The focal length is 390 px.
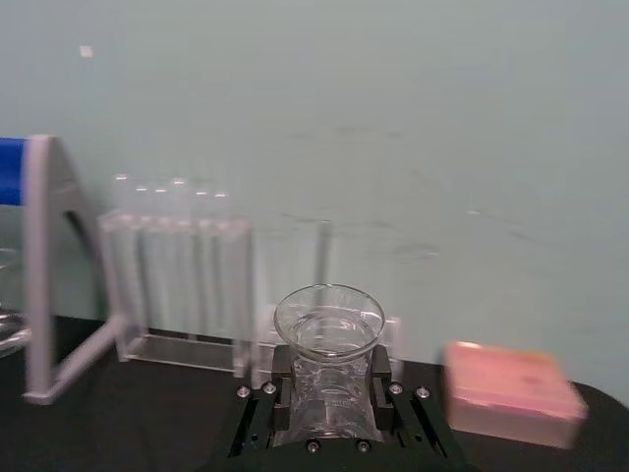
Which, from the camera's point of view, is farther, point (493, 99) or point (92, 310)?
point (92, 310)

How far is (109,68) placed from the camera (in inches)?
17.01

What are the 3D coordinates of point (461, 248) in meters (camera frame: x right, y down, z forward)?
(0.168, 0.013, 0.434)

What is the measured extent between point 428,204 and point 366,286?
123mm

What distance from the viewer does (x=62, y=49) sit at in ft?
1.422

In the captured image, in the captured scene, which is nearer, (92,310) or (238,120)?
(238,120)

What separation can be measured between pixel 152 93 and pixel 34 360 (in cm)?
31.0

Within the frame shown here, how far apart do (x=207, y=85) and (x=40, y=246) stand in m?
0.238

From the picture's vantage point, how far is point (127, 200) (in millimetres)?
422

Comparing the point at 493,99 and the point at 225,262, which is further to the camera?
the point at 225,262

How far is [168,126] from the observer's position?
443 millimetres

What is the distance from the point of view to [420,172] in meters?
0.414

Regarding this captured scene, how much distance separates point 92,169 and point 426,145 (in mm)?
399

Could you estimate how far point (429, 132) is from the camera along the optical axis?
1.307 ft

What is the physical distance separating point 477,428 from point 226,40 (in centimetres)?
47.2

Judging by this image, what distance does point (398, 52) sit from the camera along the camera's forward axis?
1.242ft

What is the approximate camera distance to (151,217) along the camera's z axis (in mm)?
428

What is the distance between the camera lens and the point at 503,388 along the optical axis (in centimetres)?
37.7

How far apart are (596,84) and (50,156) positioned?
1.750 feet

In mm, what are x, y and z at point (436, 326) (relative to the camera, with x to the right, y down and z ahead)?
(152, 111, 471)

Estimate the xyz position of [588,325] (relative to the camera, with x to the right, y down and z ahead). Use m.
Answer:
(0.317, 0.103, 0.441)
